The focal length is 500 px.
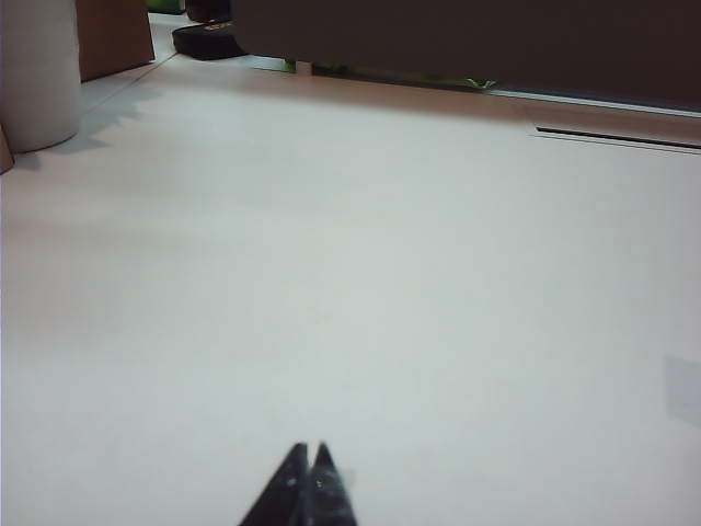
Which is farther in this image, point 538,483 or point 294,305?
point 294,305

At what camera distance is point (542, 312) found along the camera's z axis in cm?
33.7

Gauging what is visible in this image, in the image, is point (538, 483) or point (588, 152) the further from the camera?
point (588, 152)

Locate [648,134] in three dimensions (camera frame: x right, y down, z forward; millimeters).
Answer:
(375, -169, 648)

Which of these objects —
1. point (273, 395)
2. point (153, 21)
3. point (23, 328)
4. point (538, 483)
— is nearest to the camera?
point (538, 483)

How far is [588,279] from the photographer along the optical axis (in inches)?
14.63

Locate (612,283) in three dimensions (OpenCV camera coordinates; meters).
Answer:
(0.188, 0.014, 0.372)

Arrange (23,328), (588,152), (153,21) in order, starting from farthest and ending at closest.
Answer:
(153,21), (588,152), (23,328)

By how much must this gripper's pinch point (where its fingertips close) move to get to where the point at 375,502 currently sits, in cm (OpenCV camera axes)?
(1.6, 6.7, 12.6)

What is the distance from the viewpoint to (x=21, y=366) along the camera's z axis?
264mm

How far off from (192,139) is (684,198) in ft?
1.642

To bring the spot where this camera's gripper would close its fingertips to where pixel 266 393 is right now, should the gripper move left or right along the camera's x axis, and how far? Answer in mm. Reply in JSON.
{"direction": "left", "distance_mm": 40}

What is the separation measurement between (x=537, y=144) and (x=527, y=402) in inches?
15.64

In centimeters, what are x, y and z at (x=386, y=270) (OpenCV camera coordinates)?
(1.9, 0.4, 36.0)

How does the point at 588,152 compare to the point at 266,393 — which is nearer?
the point at 266,393

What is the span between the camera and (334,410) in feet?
0.846

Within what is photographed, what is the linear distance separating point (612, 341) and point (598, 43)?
50.9 centimetres

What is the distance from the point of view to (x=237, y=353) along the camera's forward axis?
284mm

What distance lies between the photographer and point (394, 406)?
0.264m

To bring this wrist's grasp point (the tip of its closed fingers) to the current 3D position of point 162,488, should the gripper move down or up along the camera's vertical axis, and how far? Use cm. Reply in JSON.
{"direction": "down", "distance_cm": 6.0}

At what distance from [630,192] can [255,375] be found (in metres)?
0.420

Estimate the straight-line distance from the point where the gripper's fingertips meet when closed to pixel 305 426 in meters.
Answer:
0.161

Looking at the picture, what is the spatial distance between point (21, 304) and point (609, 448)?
1.121 ft

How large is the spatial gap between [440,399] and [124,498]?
0.516ft

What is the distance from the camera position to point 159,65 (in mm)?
704

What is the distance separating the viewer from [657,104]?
28.50 inches

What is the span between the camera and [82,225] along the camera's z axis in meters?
0.373
